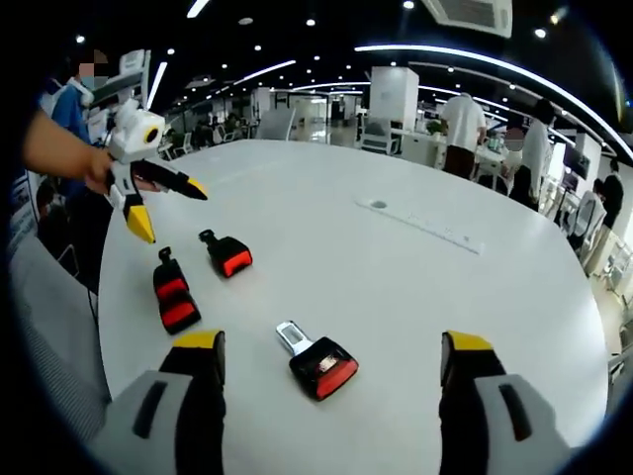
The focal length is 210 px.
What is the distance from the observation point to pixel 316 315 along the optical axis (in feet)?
0.761

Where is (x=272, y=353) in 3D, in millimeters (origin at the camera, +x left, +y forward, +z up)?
(53, 189, -115)

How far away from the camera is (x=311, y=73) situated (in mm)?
5215

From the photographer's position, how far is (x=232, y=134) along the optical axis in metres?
4.858

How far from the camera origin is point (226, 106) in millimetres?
5286

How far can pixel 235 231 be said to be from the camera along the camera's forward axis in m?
0.376

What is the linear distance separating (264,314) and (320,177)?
1.641ft

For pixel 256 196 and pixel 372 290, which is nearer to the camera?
pixel 372 290

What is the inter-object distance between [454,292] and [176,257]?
459mm

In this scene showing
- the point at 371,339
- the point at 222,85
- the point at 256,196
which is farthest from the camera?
the point at 222,85

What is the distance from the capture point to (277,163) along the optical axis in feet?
2.596

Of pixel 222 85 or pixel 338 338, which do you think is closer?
pixel 338 338

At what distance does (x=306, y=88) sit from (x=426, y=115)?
3.927 meters

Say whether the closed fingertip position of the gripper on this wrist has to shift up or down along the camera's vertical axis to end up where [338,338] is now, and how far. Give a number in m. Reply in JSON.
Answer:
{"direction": "down", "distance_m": 0.042}

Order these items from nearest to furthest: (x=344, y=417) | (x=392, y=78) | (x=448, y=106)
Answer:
(x=344, y=417) → (x=448, y=106) → (x=392, y=78)

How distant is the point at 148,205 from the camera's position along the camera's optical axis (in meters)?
0.511

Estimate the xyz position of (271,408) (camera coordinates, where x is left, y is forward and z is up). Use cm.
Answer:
(4.8, 14.0, -15.0)

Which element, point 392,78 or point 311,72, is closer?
point 392,78

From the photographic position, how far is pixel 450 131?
1.958 metres

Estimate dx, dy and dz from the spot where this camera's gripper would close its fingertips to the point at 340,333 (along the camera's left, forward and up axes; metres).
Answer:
(-0.014, 0.086, -0.038)

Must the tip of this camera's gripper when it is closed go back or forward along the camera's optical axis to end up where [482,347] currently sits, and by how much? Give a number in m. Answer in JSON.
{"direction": "back", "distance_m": 0.055}

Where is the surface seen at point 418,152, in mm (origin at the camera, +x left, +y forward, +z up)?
(-1426, 2721, 1342)

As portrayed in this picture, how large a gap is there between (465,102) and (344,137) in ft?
12.734

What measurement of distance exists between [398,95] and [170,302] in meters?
5.402

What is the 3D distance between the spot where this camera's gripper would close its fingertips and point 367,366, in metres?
0.091

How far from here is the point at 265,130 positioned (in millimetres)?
1556

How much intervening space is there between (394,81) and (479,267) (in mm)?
5328
